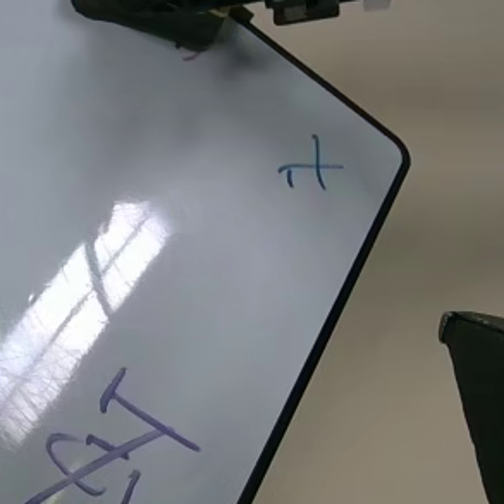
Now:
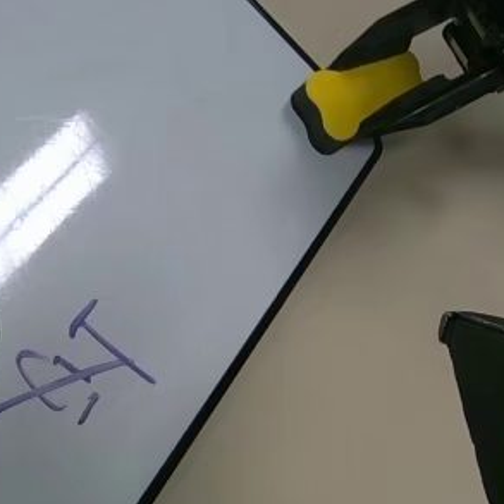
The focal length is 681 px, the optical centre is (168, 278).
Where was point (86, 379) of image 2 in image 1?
[124, 456]
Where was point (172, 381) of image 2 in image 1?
[218, 444]
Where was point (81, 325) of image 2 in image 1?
[112, 398]
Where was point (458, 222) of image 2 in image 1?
[500, 233]
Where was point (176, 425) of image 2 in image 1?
[226, 495]
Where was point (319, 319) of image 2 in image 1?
[365, 356]
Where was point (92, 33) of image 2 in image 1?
[90, 86]
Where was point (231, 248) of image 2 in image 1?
[262, 293]
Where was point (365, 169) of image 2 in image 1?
[393, 188]
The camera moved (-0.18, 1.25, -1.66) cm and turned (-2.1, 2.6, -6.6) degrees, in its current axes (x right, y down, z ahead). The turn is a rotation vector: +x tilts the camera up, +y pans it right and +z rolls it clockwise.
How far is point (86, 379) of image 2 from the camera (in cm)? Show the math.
Same point in image 1: (124, 456)
Lens distortion: small
Corrected for the turn = (124, 456) rotated by (2.1, -2.6, 6.6) degrees = (75, 422)
Disparity in y = 422 - 379 = 43 px
Pixels from centre = 422 - 278 = 144 px
Depth = (focal length * move down - pixels from centre * move ahead) / disparity = (681 * 1.25 - 144 * (-1.66)) / 43 = (851.25 - (-239.04)) / 43 = 1090.29 / 43 = 25.4 cm
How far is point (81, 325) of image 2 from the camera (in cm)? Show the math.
Same point in image 1: (112, 398)
Lens distortion: small
Corrected for the turn = (112, 398) rotated by (2.1, -2.6, 6.6) degrees = (69, 364)
Disparity in y = 364 - 325 = 39 px
Pixels from centre = 364 - 278 = 86 px
Depth = (focal length * move down - pixels from centre * move ahead) / disparity = (681 * 1.25 - 86 * (-1.66)) / 39 = (851.25 - (-142.76)) / 39 = 994.01 / 39 = 25.5 cm
